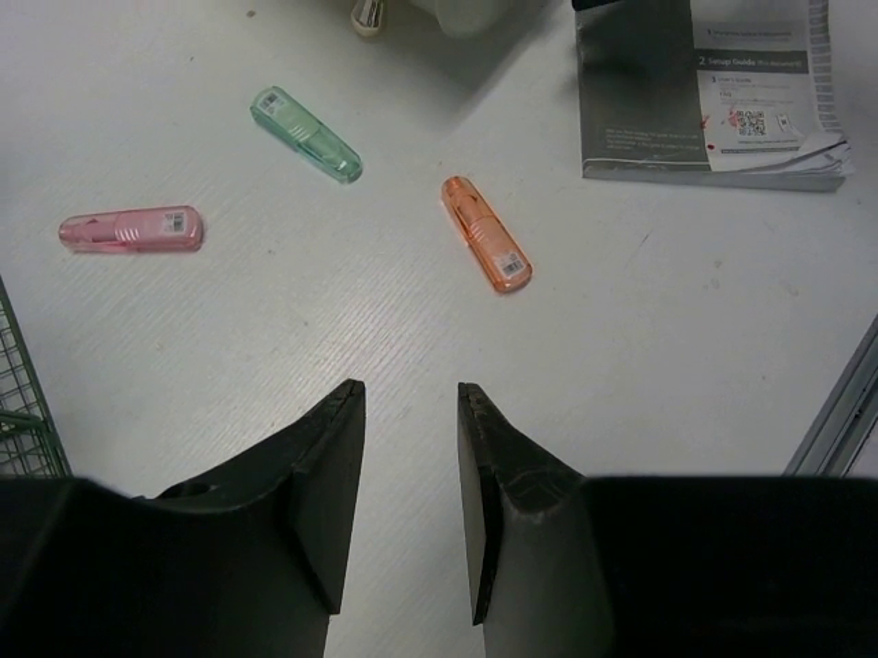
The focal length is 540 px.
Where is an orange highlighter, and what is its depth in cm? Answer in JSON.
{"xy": [486, 251], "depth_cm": 34.4}
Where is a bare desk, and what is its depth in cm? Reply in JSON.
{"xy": [659, 315], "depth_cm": 35.4}
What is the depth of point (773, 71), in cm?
38.9
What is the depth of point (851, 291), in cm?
36.7
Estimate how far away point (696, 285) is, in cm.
36.1
